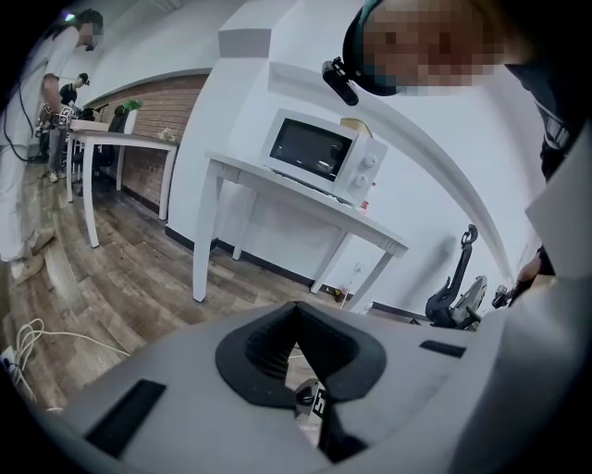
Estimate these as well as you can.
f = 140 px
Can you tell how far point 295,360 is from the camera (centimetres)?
About 58.7 cm from the camera.

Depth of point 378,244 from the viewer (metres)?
It's 0.447 m away.

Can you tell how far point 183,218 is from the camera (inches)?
36.0 in, roughly.

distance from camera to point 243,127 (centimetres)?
About 76.3 cm.

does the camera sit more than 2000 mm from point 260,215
no

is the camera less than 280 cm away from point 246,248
yes

